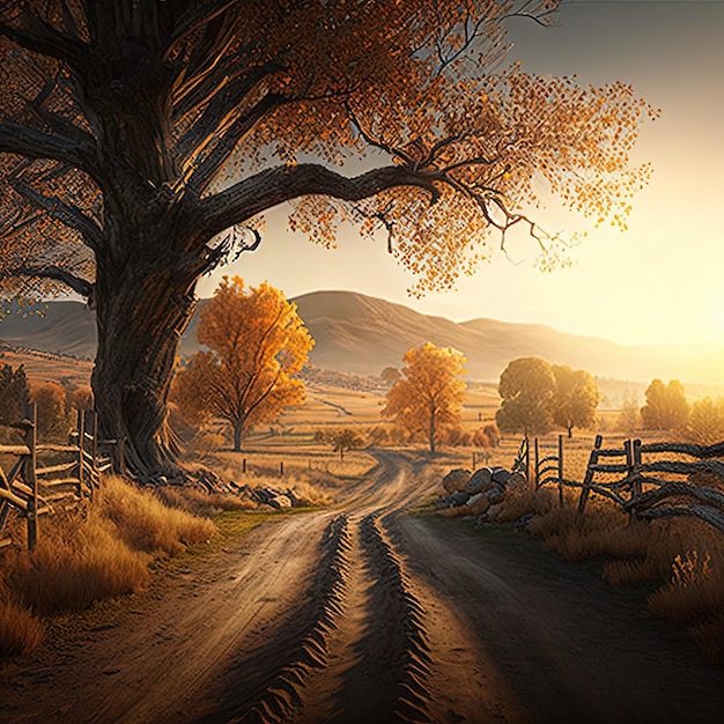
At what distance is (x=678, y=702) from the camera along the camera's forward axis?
4586 mm

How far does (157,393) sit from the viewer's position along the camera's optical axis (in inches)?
630

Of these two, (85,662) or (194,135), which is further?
(194,135)

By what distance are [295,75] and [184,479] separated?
1172 centimetres

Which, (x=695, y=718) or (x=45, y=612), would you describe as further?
(x=45, y=612)

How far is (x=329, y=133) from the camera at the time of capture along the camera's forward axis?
1584cm

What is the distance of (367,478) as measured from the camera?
40812 millimetres

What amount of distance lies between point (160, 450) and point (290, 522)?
445cm

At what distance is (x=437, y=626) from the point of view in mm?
6504

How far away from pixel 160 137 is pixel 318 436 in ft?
200

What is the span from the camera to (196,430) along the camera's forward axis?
55188 mm

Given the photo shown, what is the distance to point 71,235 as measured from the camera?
806 inches

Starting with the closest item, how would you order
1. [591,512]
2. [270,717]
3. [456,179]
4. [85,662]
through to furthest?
[270,717]
[85,662]
[591,512]
[456,179]

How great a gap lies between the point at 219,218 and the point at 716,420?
47.3 meters

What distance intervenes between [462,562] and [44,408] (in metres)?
48.8

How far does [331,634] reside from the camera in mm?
6230

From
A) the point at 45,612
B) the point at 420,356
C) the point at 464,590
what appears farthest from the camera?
the point at 420,356

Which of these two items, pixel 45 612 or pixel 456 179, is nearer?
pixel 45 612

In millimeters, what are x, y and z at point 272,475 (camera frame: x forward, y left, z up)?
(33781, 5368, -6822)

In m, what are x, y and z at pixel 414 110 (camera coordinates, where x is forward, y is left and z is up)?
(14.26, -1.33, 6.36)

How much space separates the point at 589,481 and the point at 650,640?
22.7 ft

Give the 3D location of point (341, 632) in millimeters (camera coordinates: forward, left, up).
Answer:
(6336, 227, -3033)

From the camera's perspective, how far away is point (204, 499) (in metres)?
17.4
